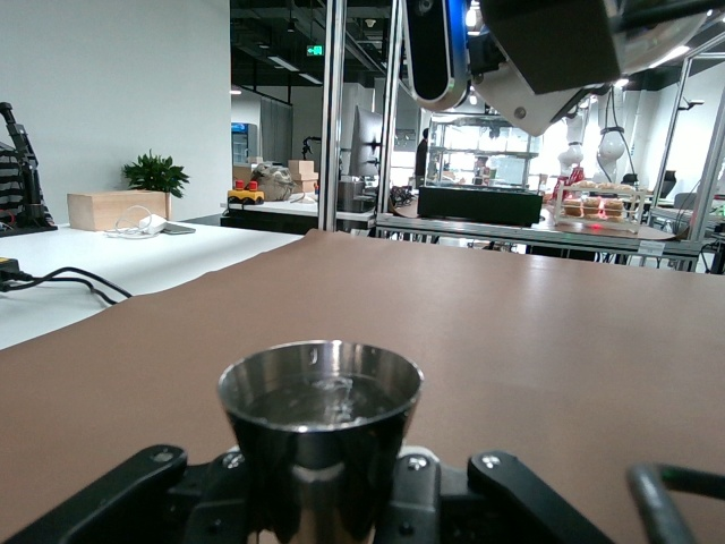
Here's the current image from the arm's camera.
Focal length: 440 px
[request] Say the depth of pixel (x=574, y=236).
[reply] Somewhere near 158.7 cm.
[request] Work out whether pixel (x=30, y=181) or pixel (x=20, y=493) is the more distant one.
[reply] Pixel (x=30, y=181) is farther.
[request] What depth does the camera see pixel (x=613, y=444) at?
[reply] About 34.4 cm.
[request] how much deeper in the frame is pixel (x=535, y=326) than pixel (x=588, y=82)
[reply] My estimate is 37.2 cm.
[request] Where along the depth axis is pixel (x=410, y=349), counting from the camera?
[reply] 50.2 cm or so.
